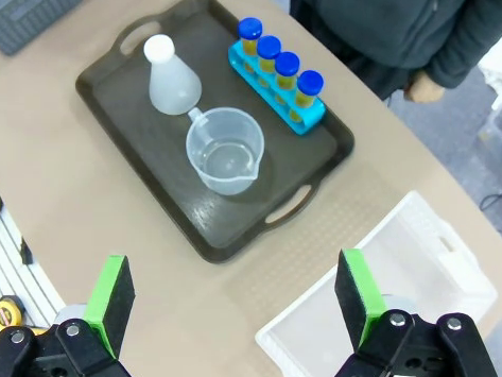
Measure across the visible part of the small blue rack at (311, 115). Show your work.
Actual span ≈ 17.5 cm
Opposite edges: (235, 44), (315, 124)
Apparent span = √((315 − 235)² + (124 − 44)²) = 113 px
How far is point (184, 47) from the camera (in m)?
0.647
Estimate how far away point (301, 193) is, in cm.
55.9
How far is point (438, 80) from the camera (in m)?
0.632
